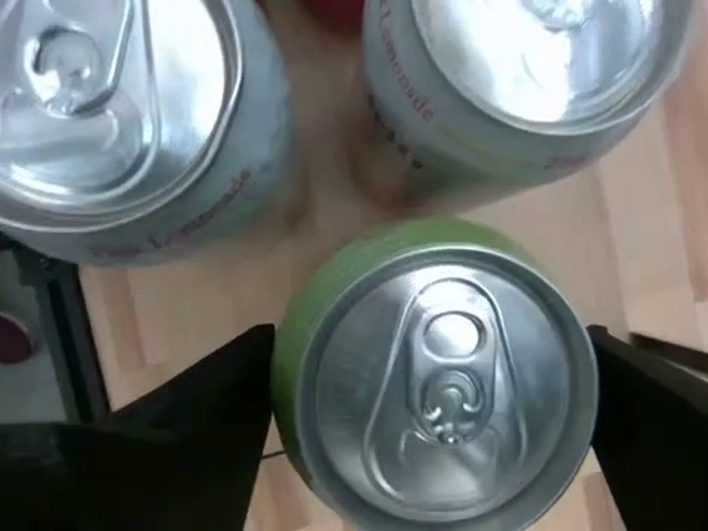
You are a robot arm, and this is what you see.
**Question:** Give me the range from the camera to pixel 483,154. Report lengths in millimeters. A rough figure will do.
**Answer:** About 84 mm from the camera.

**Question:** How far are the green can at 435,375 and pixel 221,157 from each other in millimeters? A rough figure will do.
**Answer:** I'd say 50 mm.

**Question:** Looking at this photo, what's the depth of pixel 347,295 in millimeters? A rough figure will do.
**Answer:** About 80 mm.

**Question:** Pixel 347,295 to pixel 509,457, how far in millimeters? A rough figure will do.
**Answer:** roughly 40 mm

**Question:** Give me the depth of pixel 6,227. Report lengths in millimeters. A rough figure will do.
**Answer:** I'd estimate 75 mm.

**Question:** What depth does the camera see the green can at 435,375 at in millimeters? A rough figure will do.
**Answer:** The green can at 435,375 sits about 79 mm away.

